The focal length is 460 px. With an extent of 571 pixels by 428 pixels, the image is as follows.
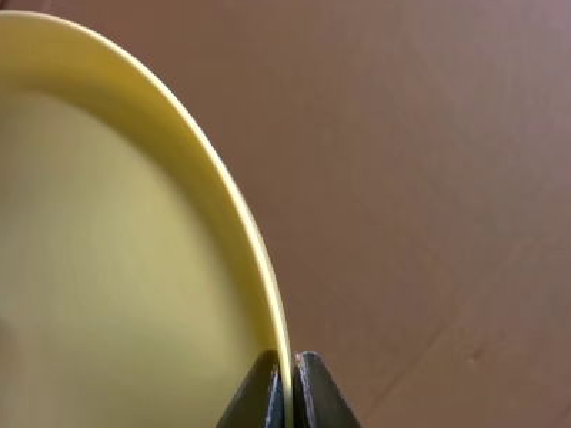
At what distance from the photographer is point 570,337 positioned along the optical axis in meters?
0.444

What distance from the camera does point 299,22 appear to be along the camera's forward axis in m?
0.503

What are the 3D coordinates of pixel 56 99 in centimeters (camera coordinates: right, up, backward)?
(-6.4, 3.2, -12.8)

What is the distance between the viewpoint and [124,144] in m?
0.122

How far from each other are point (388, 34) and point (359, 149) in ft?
0.397

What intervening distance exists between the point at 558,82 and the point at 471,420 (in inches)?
13.70

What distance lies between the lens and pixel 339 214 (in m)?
0.506

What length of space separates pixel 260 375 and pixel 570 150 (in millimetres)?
453

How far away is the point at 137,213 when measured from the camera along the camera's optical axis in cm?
12.1

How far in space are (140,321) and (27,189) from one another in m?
0.052

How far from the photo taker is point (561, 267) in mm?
441

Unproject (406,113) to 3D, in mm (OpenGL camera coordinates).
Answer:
(125, 104, -475)

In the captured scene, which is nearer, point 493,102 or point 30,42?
point 30,42

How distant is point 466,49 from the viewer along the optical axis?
453 millimetres

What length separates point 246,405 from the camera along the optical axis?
0.227 ft

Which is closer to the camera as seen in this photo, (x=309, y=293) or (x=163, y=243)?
(x=163, y=243)

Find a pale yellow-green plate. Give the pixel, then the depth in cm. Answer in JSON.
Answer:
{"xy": [50, 266], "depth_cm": 13.0}

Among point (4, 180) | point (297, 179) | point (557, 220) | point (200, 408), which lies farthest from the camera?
point (297, 179)
